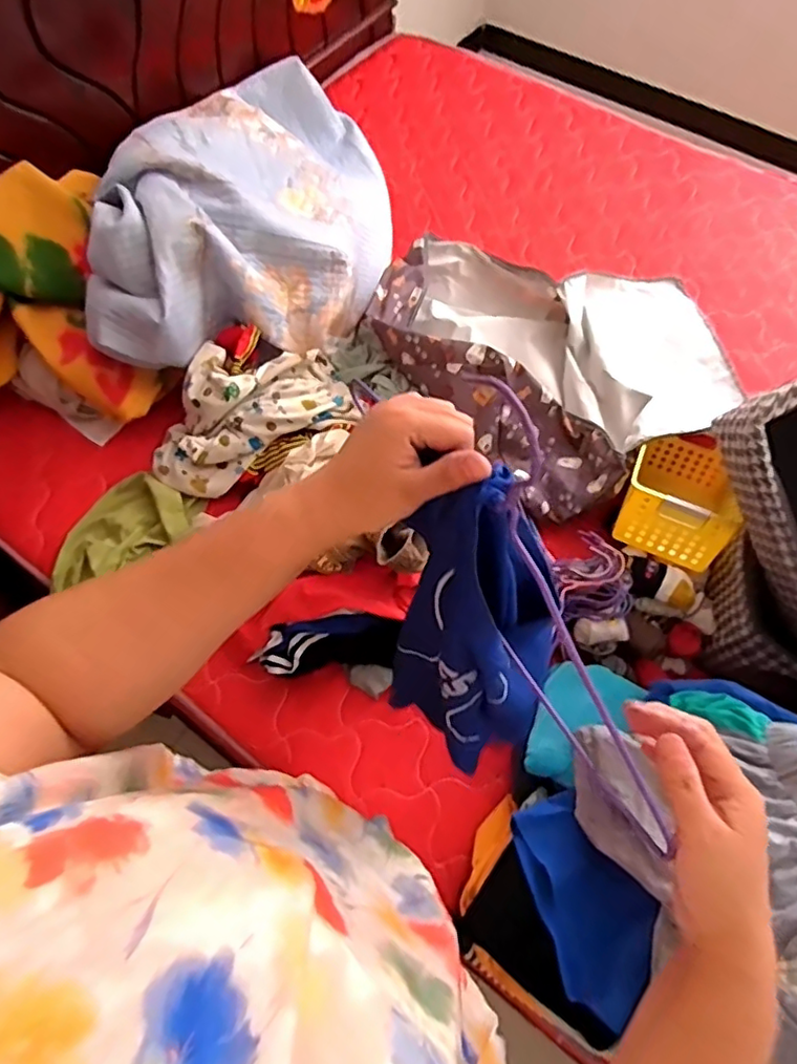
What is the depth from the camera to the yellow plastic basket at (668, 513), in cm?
107.3
